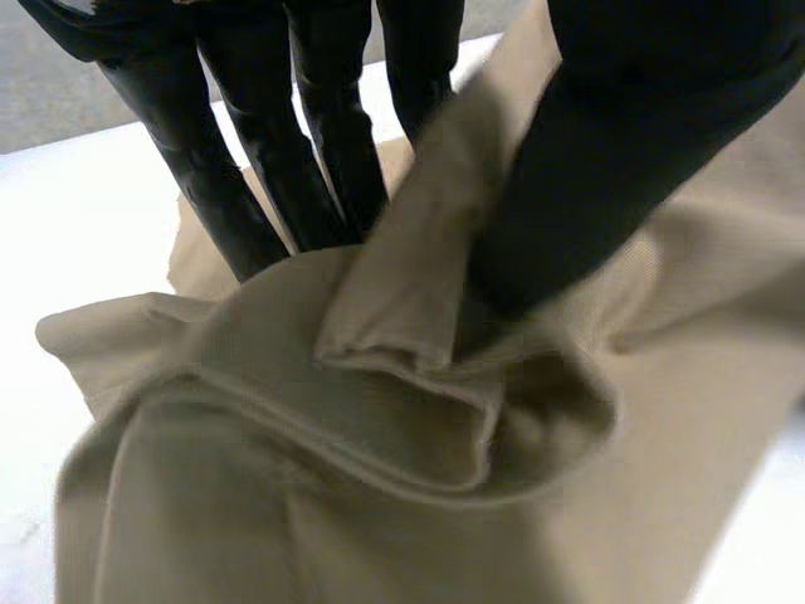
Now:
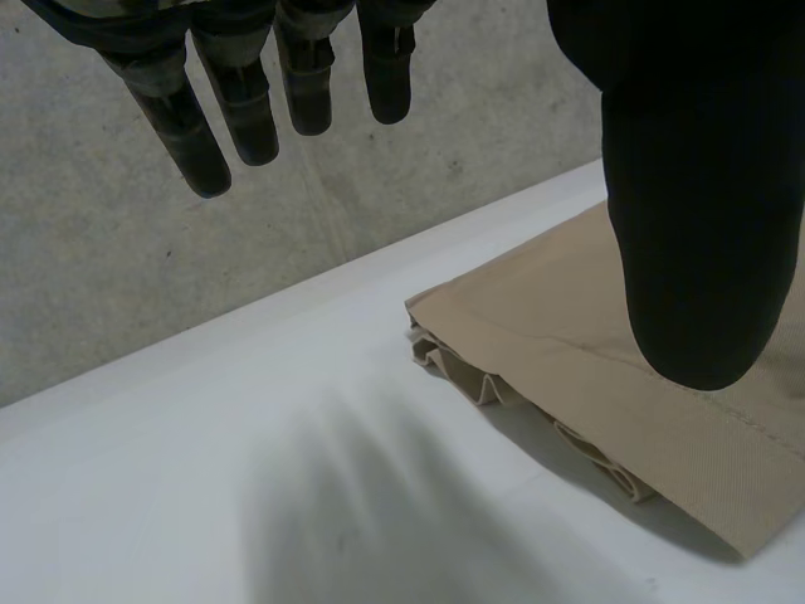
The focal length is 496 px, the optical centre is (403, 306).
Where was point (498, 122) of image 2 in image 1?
out of view
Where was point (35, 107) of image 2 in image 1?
out of view
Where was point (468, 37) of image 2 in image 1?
out of view
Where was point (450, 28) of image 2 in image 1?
out of view
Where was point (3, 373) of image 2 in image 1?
out of view
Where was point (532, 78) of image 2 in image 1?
out of view
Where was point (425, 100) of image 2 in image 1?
out of view
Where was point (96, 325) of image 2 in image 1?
[80, 86]
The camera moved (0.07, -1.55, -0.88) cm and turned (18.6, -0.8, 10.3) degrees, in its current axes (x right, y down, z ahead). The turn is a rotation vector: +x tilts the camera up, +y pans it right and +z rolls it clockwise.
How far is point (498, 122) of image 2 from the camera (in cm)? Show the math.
In image 1: out of view, so can't triangulate
Depth ≈ 76.1 cm
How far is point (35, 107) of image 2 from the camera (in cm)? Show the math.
In image 1: out of view, so can't triangulate
Depth ≈ 54.7 cm
